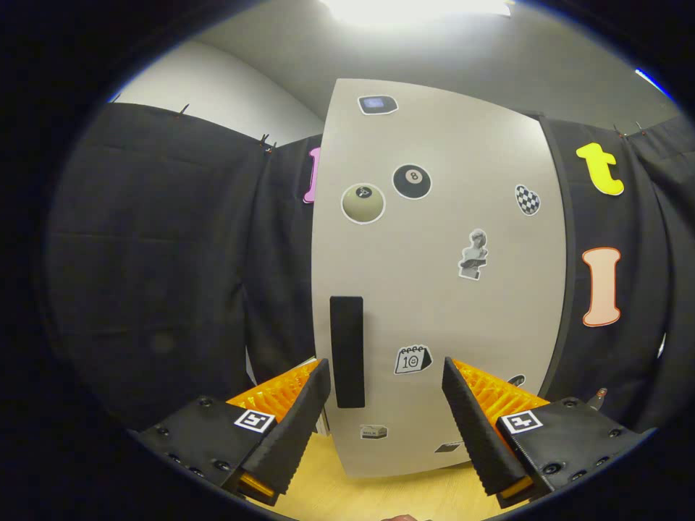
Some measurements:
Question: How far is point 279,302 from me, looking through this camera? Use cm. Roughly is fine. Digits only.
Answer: 94

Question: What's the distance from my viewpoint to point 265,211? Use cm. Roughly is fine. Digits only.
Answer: 103

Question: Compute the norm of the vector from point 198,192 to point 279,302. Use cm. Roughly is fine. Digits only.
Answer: 66

